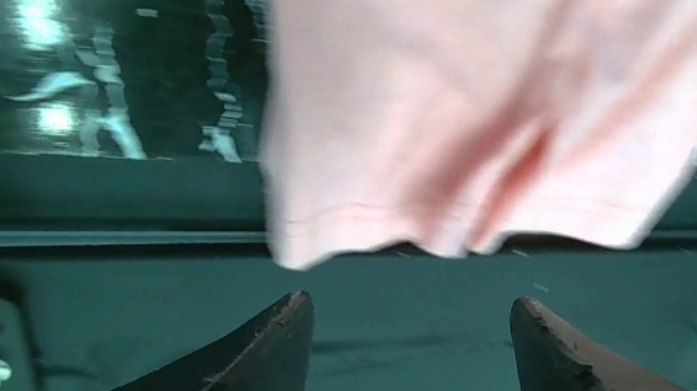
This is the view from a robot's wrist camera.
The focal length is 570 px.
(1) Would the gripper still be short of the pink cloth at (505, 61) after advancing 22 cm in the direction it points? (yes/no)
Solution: No
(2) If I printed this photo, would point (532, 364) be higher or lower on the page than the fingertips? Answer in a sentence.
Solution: In the photo, point (532, 364) appears lower than the fingertips.
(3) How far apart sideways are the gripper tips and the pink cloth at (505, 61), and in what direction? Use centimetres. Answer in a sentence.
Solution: Measured left/right from the fingertips, the pink cloth at (505, 61) sits 3.6 cm right.
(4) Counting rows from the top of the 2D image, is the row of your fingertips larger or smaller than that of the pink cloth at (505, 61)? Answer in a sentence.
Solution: The row number is larger for the fingertips.
